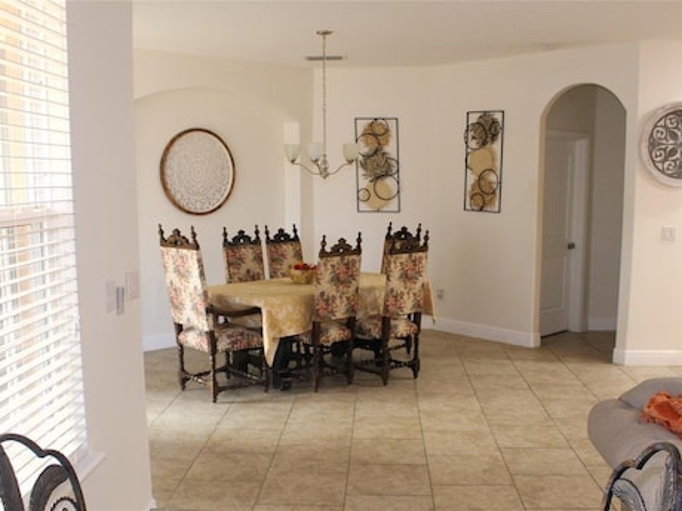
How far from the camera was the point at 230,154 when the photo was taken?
21.3 ft

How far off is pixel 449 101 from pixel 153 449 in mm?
4355

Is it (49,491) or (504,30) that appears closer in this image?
(49,491)

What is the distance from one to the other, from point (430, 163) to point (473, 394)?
272 cm

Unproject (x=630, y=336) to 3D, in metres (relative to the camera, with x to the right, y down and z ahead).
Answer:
(2.45, 0.69, 5.66)

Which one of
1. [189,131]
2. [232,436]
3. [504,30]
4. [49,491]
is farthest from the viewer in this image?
[189,131]

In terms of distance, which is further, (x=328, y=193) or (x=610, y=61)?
(x=328, y=193)

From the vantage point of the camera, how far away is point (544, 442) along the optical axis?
13.3 ft

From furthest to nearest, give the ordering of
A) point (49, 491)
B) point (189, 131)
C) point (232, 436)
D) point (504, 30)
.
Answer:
point (189, 131) > point (504, 30) > point (232, 436) > point (49, 491)

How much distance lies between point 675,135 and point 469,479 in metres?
3.50

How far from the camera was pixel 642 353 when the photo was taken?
5660 mm

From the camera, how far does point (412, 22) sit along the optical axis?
4.73 meters

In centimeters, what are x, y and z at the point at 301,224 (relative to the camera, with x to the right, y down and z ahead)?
(-40, -32, 681)

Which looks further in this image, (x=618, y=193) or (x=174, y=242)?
(x=618, y=193)

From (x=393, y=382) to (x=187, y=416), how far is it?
5.30 ft

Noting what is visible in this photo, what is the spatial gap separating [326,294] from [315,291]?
4.8 inches

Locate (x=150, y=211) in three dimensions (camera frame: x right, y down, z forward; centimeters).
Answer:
(-174, -41, 608)

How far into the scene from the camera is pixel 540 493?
11.1 feet

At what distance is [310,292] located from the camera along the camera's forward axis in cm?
495

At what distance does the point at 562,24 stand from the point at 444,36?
0.89m

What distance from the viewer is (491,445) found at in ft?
13.1

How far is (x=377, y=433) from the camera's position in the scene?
13.7ft

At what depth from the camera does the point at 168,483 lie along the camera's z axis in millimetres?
3511
